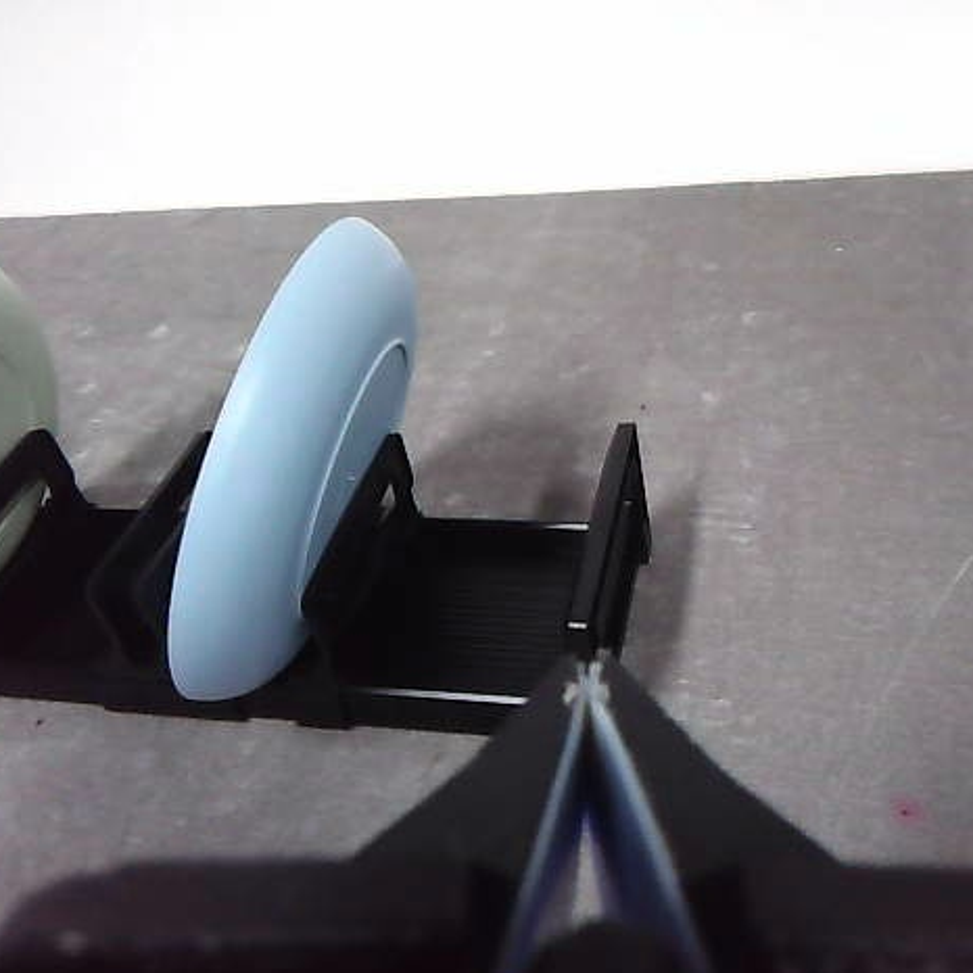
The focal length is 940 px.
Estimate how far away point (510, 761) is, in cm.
9.6
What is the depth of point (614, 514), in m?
0.372
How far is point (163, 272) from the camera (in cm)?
75.0
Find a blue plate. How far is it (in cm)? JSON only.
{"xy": [314, 401], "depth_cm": 30.2}
